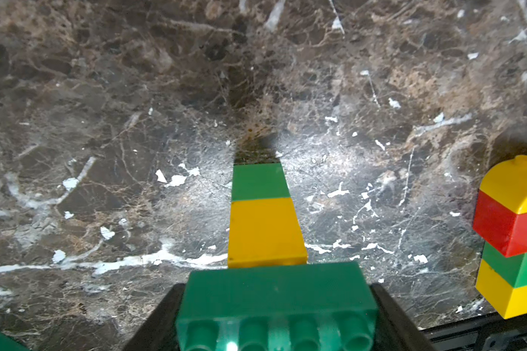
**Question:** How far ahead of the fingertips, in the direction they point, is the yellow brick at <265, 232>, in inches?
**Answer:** 1.0

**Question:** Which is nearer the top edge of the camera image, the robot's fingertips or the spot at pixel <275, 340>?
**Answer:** the robot's fingertips

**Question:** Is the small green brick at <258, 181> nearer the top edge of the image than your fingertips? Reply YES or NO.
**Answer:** YES

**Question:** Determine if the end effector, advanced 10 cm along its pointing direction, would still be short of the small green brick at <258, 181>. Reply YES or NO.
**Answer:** NO

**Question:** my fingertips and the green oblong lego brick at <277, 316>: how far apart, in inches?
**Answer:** 0.7

